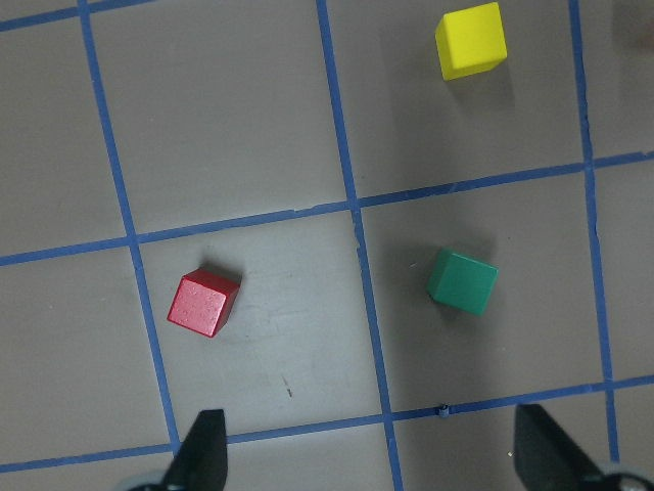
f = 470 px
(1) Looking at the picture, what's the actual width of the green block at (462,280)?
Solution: 2.3 in.
